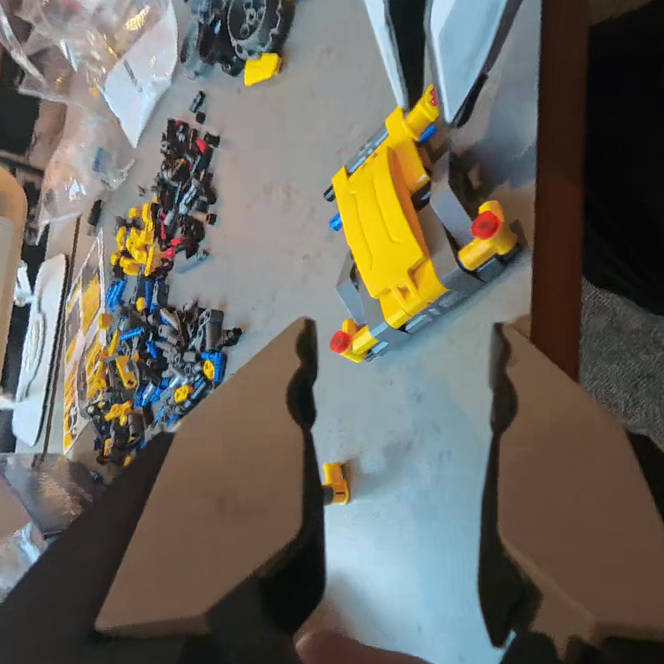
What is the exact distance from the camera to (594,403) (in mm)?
91

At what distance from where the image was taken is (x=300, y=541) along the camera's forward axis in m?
0.072

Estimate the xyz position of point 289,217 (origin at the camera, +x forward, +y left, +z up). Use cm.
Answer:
(26.3, 1.8, 5.5)

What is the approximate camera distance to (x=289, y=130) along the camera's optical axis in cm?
27.8

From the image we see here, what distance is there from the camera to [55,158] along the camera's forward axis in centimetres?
51.5

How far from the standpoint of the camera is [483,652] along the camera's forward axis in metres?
0.133

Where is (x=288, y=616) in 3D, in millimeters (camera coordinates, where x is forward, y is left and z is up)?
(71, 6, -41)

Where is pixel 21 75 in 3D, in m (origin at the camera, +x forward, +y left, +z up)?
(1.866, 0.967, 0.808)

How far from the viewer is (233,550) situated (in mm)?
72

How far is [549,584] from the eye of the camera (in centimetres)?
6.0

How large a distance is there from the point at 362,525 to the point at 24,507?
25.5 centimetres

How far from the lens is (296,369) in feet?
0.363

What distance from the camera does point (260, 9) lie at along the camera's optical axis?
0.300 meters
